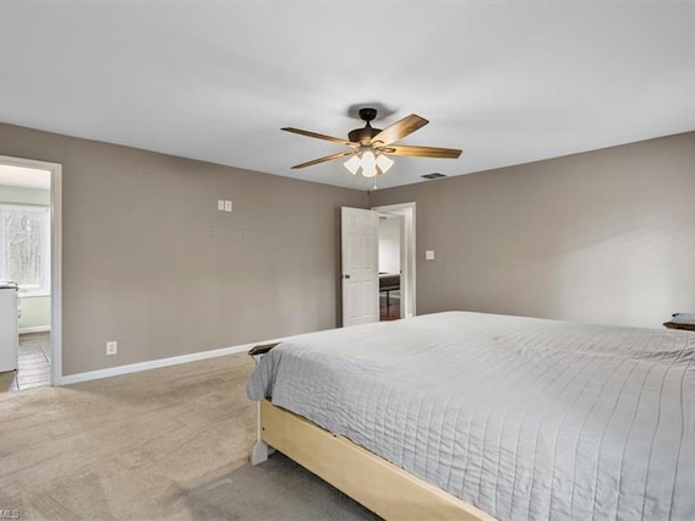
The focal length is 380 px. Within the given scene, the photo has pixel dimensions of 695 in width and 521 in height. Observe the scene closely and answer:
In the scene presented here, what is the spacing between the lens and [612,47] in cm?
199

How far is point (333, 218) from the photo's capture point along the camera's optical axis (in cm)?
570

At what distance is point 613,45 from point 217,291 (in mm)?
4155

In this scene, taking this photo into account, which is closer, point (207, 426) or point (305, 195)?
point (207, 426)

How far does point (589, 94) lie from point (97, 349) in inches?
182

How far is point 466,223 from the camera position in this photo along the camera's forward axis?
489 cm

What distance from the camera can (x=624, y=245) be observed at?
361 centimetres

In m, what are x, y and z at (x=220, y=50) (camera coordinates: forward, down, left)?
(2.08, -1.13, 0.68)

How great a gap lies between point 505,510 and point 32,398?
3.69m

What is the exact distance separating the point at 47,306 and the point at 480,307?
21.6 feet

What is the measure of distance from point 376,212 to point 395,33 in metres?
4.14

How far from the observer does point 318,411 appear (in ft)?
5.84

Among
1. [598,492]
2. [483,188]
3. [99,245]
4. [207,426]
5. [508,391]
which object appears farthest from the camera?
[483,188]

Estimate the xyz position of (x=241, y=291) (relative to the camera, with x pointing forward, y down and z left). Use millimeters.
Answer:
(4717, 383, 1294)

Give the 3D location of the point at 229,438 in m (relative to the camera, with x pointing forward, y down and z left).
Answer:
(2.46, 1.14, 0.75)

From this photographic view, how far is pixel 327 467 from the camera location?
5.71ft

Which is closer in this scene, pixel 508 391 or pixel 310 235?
pixel 508 391

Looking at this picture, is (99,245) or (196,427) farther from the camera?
(99,245)

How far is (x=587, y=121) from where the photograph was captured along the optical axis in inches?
120

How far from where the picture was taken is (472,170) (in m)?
4.71

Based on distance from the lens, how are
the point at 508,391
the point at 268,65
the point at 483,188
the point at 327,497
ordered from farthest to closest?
the point at 483,188 → the point at 268,65 → the point at 327,497 → the point at 508,391

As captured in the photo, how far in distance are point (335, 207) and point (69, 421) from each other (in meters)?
3.99

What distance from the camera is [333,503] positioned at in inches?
71.4
